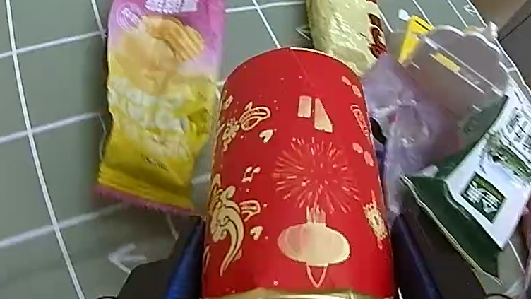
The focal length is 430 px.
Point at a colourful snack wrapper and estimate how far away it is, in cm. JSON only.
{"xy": [166, 16], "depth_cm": 21.1}
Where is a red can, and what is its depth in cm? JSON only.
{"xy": [296, 237], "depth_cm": 9.2}
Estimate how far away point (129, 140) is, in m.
0.169
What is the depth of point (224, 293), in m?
0.089
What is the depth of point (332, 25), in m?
0.249
